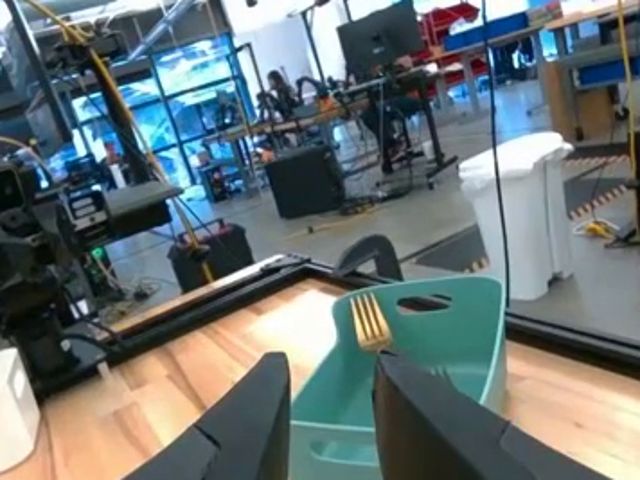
### How far ahead along the tool axis is the gold fork seen at (371, 329) from the TCP? A rough figure will do. Use a full sentence.
Ignoring sideways offset, the gold fork seen at (371, 329) is ahead of the fingertips along the gripper's pointing direction by 338 mm.

### Which way should the end effector shift to line up with the gold fork seen at (371, 329), left or right? Use a full sentence.
In the photo, the gold fork seen at (371, 329) is found to the right of the gripper.

